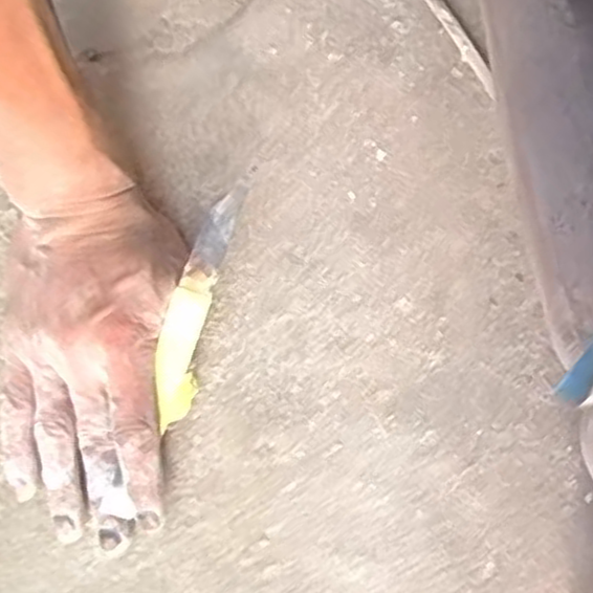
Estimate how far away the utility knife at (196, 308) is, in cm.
38.7
